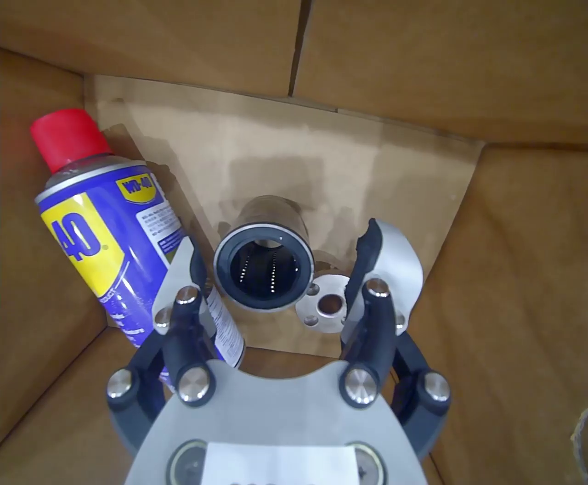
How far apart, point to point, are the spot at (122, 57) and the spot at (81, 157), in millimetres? 55 millimetres
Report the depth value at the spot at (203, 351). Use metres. 0.071 metres
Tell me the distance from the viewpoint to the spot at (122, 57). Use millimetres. 103 millimetres
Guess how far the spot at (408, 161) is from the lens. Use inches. 6.2 inches
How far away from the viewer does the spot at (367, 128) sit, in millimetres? 150 millimetres
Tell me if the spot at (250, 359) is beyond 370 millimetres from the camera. No
